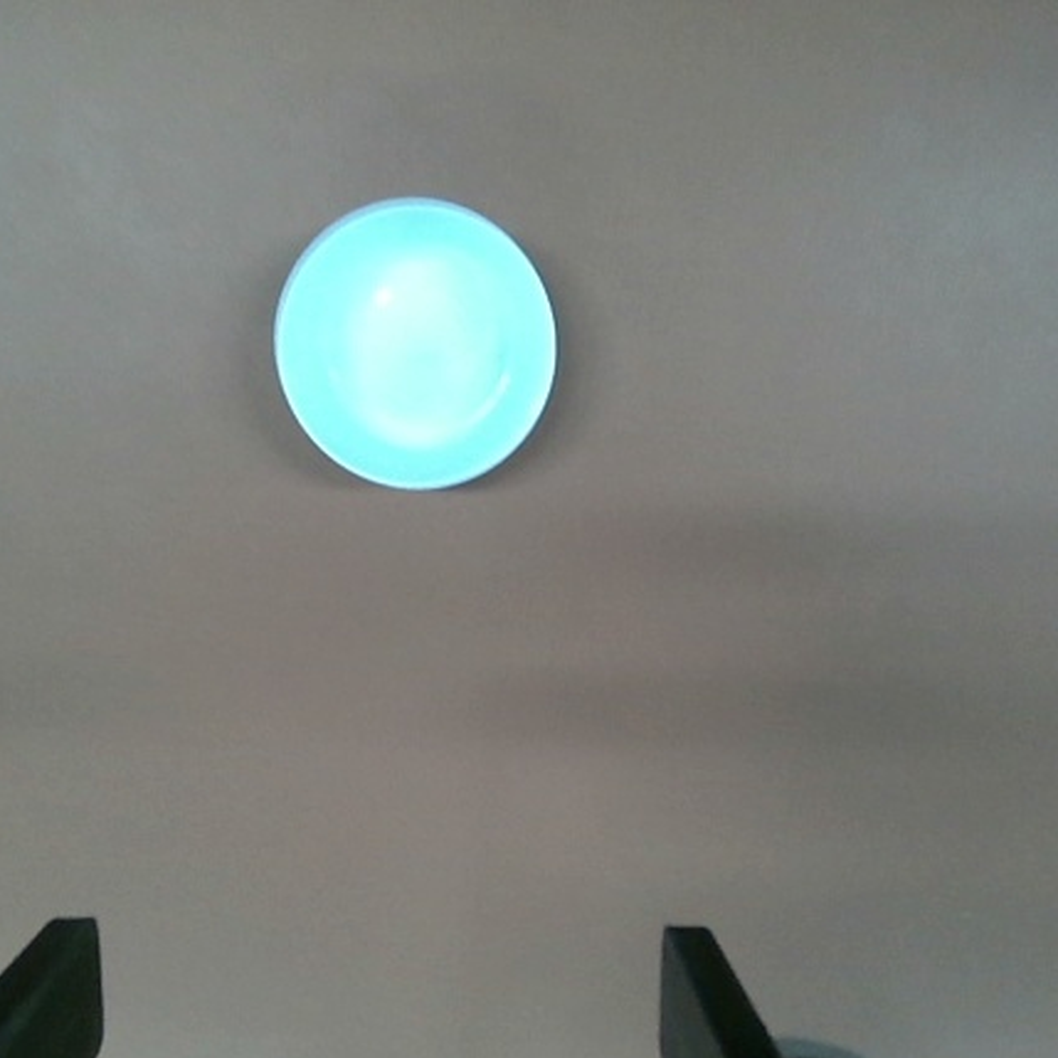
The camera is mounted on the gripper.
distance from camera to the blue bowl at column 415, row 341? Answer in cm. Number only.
45
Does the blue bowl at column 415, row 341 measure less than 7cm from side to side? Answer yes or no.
No.
